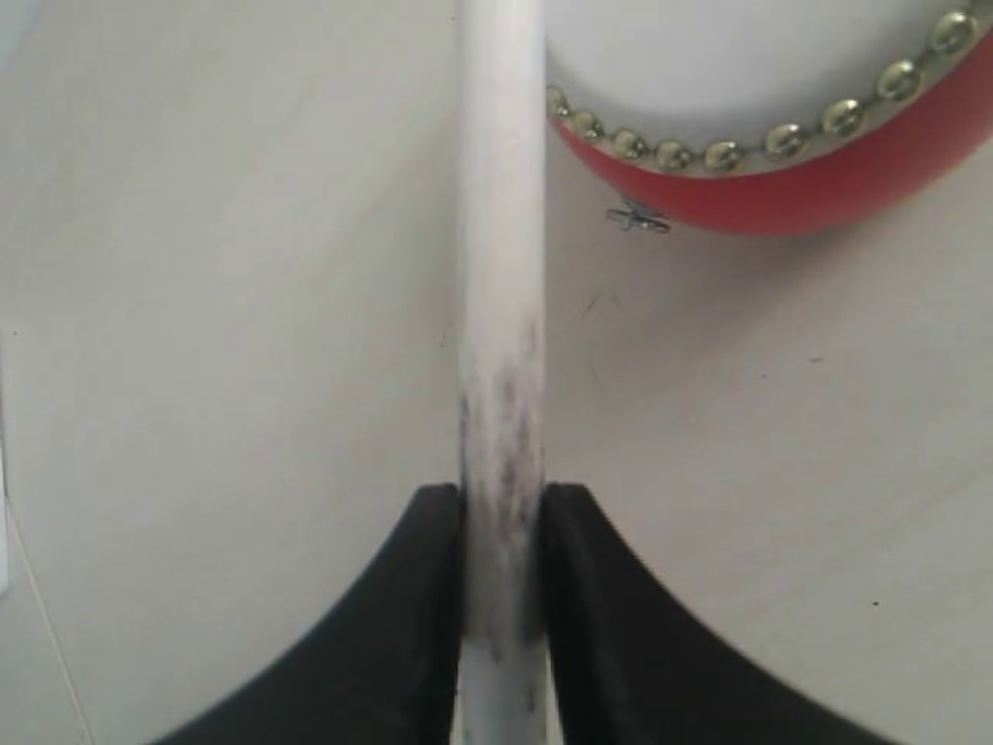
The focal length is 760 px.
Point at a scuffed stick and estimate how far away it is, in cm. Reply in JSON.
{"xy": [500, 233], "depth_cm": 10.5}
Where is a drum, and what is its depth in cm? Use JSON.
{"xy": [776, 193], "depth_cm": 18.1}
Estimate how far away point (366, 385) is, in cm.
35.2
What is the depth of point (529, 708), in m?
0.11
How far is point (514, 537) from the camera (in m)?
0.10
